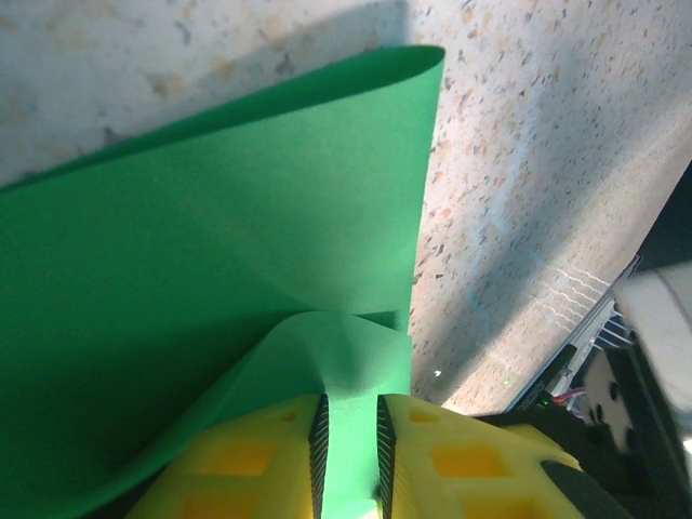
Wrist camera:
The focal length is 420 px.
Give me the range from the camera to the spot at (254,334).
A: 2.5 cm B: 1.5 cm C: 4.1 cm D: 6.8 cm
-> D
Okay, the spot at (440,328) versus the paper at (216,260): which one's closer to the camera?
A: the spot at (440,328) B: the paper at (216,260)
-> B
How far are the spot at (440,328) and the paper at (216,260) from each other?
A: 4.6 cm B: 9.4 cm
-> B
Please report the distance between the lens and the spot at (452,280).
A: 12.2 cm B: 21.6 cm
-> A
At what distance from the camera does the spot at (351,439) appear?
A: 11.3 cm B: 5.6 cm
-> A
How far away does the spot at (34,308) sit from the point where this was shot?
A: 6.6 cm B: 1.9 cm C: 4.3 cm D: 2.9 cm
-> C
Depth comparison between the spot at (674,431) and the spot at (108,194): which is farther?
A: the spot at (108,194) B: the spot at (674,431)
-> B
